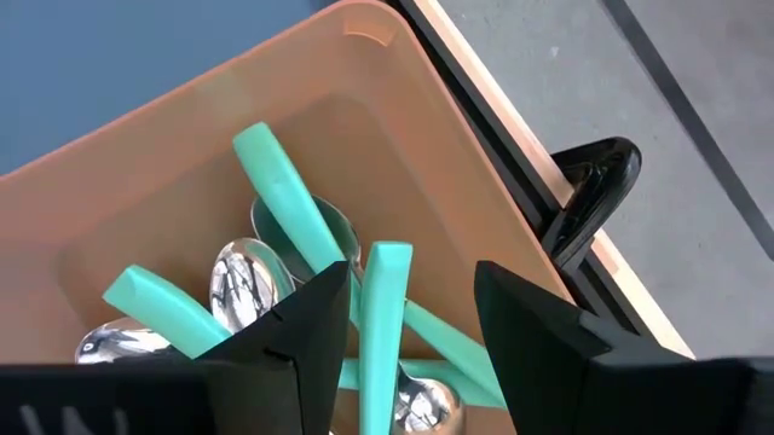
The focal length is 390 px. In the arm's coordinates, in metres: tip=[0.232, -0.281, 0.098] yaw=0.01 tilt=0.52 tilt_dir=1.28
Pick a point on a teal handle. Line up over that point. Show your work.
Teal handle: at (383, 326)
Where the gripper would land: (385, 280)
Gap right in the picture: about 0.001 m
Gap up in the picture: about -0.021 m
Picture right, in the arm's axes = (cos(yaw), sin(yaw)) = (cos(0.01), sin(0.01)) = (1.000, 0.010)
Picture up, in the arm's axes = (-sin(yaw), cos(yaw)) = (-0.010, 1.000)
Move = gap right * picture right + gap up * picture up = 0.001 * (1.000, 0.010) + (-0.021) * (-0.010, 1.000) = (0.001, -0.021) m
Goal = tip + move = (0.232, -0.281) + (0.001, -0.021) = (0.233, -0.302) m
Length of the move = sqrt(0.001^2 + (-0.021)^2) = 0.021 m
Lined up to begin with (within 0.02 m)? 0.021 >= 0.02, so no
